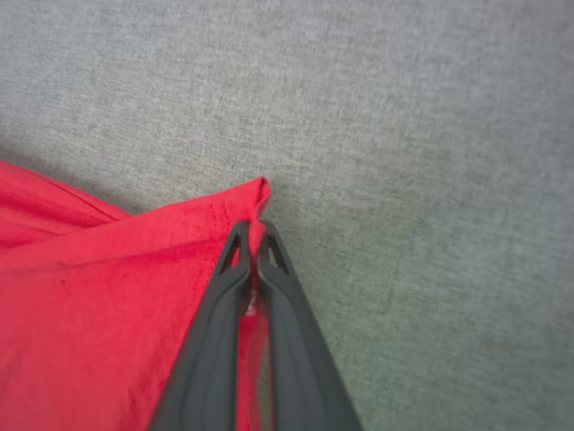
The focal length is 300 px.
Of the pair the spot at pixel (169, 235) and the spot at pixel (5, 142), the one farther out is the spot at pixel (5, 142).
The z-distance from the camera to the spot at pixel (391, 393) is 5 in.
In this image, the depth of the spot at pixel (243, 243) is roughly 4 in.
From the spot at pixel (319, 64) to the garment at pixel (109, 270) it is 5 in.
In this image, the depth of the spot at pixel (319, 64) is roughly 5 in.
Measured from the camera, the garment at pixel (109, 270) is 5 in away.
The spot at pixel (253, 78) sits 5 in from the camera.
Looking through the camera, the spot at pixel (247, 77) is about 5 in away.
